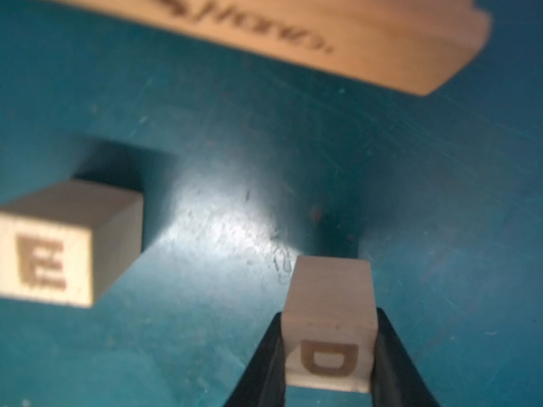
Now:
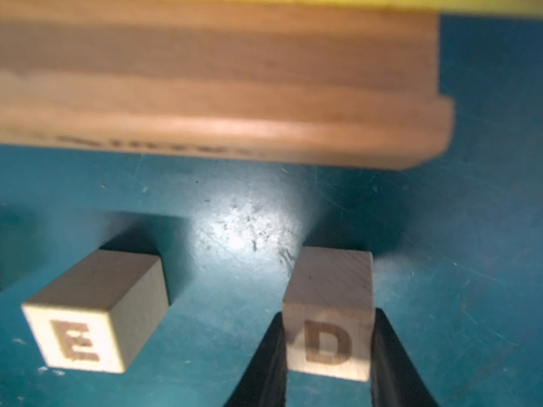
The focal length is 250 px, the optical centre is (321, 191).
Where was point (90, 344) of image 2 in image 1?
[60, 267]
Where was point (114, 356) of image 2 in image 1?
[85, 284]
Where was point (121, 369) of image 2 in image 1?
[89, 302]
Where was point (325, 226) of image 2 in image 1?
[319, 183]
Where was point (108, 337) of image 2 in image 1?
[84, 260]
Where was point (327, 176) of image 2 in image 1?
[330, 134]
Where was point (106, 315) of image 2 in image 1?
[88, 234]
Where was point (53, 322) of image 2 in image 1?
[19, 238]
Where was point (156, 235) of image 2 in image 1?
[144, 171]
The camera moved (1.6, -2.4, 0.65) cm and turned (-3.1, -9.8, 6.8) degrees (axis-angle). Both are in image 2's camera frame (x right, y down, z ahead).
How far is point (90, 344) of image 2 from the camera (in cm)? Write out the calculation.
Same point in image 1: (60, 267)
Lens distortion: small, but non-square pixels can throw off triangulation
Depth ~ 9.1 cm
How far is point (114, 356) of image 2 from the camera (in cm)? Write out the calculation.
Same point in image 1: (85, 284)
Lens distortion: small, but non-square pixels can throw off triangulation
Depth ~ 9.3 cm
